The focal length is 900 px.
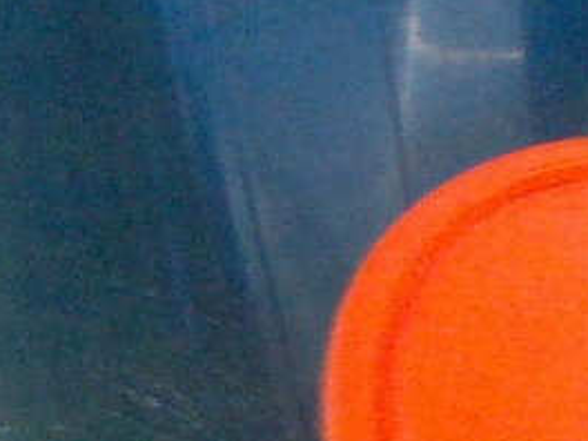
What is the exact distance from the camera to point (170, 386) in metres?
0.169

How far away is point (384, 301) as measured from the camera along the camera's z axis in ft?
0.200

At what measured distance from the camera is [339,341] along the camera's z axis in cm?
6.0

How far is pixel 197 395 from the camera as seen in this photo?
16.7cm

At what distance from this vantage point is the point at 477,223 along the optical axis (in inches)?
2.49

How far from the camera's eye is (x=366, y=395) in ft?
0.190

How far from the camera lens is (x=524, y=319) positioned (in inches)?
2.34

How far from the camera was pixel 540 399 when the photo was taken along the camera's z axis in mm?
57

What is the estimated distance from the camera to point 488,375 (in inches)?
2.29
